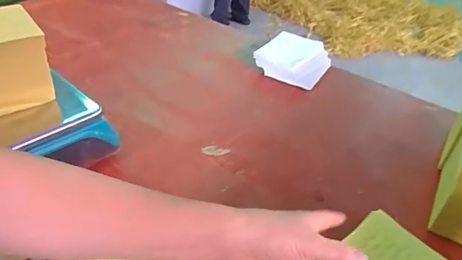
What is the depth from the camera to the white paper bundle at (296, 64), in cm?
96.3
